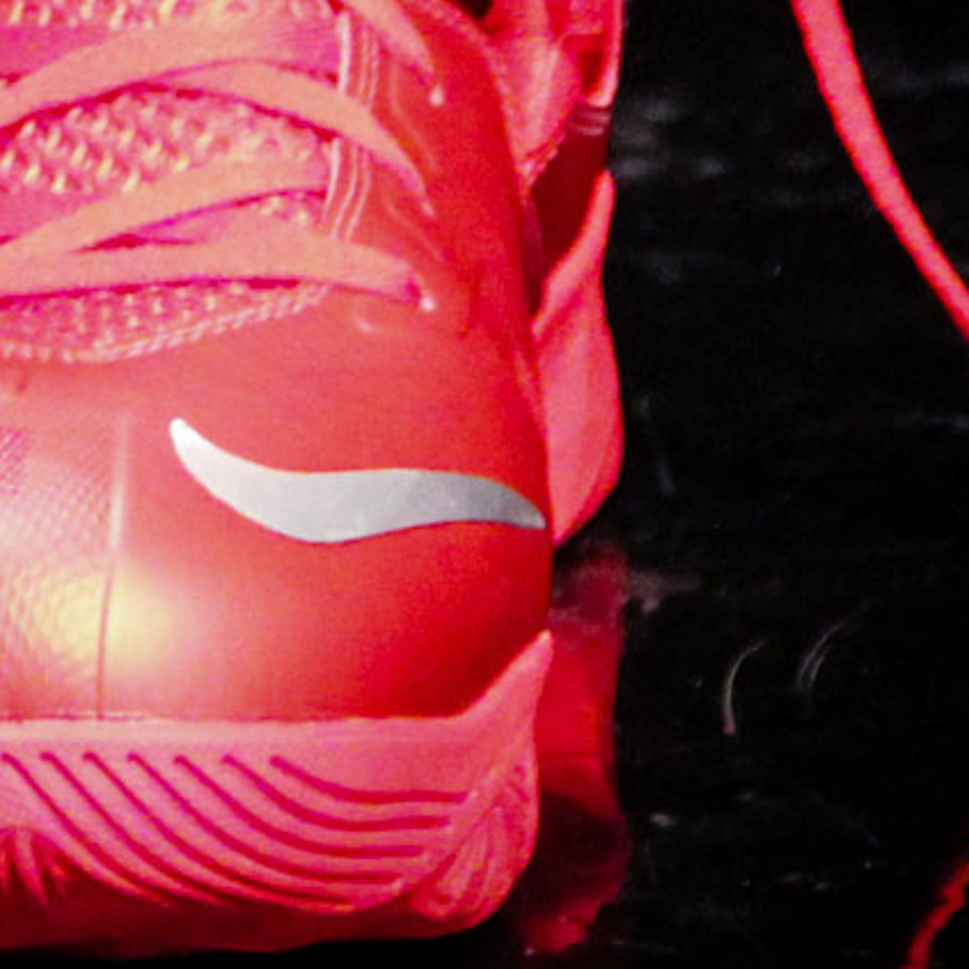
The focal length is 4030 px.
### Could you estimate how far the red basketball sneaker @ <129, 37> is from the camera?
50.7 cm

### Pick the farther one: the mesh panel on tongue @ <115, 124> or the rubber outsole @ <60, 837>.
The mesh panel on tongue

